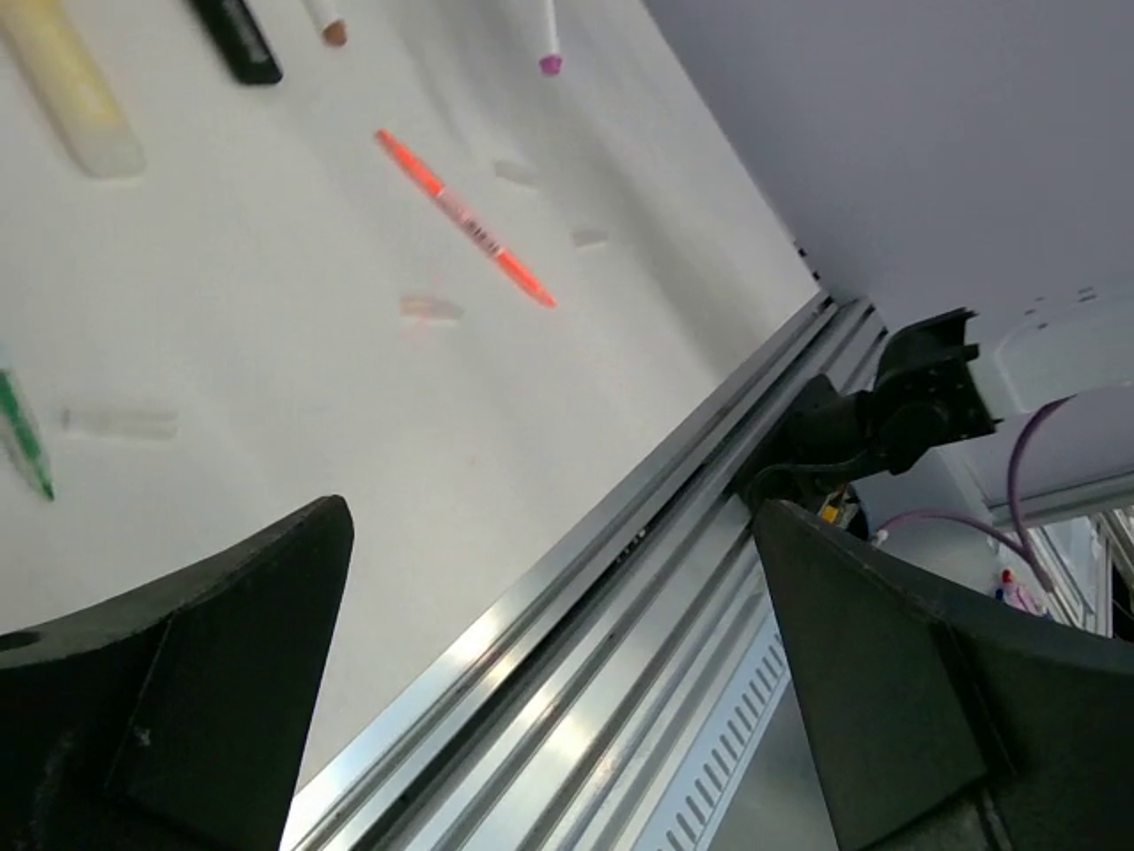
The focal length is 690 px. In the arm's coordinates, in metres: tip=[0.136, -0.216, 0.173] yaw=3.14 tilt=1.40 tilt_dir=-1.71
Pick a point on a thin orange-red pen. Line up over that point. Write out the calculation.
Thin orange-red pen: at (419, 172)
Where the gripper would land: (293, 639)
Gap right in the image ≈ 0.018 m
Gap up in the image ≈ 0.259 m
Image right, in the arm's axes = (cos(yaw), sin(yaw)) = (cos(3.14), sin(3.14)) = (-1.000, 0.002)
Image up, in the arm's axes = (-sin(yaw), cos(yaw)) = (-0.002, -1.000)
Move = gap right · image right + gap up · image up = 0.018 · (-1.000, 0.002) + 0.259 · (-0.002, -1.000) = (-0.019, -0.259) m
Target = tip + move = (0.136, -0.216) + (-0.019, -0.259) = (0.117, -0.475) m
Distance to move = √((-0.019)² + (-0.259)²) = 0.260 m
Lined up already (within 0.02 m)? 0.260 ≥ 0.02, so no
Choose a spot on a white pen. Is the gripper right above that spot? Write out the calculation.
White pen: at (332, 34)
Where the gripper would land: (293, 639)
Gap right in the image ≈ -0.047 m (measured parallel to the ground, though from here the point appears right of the landing spot)
Gap up in the image ≈ 0.321 m
Image right, in the arm's axes = (cos(yaw), sin(yaw)) = (cos(3.14), sin(3.14)) = (-1.000, 0.002)
Image up, in the arm's axes = (-sin(yaw), cos(yaw)) = (-0.002, -1.000)
Move = gap right · image right + gap up · image up = -0.047 · (-1.000, 0.002) + 0.321 · (-0.002, -1.000) = (0.046, -0.321) m
Target = tip + move = (0.136, -0.216) + (0.046, -0.321) = (0.182, -0.537) m
Distance to move = √(0.046² + (-0.321)²) = 0.324 m
Lined up (within 0.02 m)? 0.324 ≥ 0.02, so no
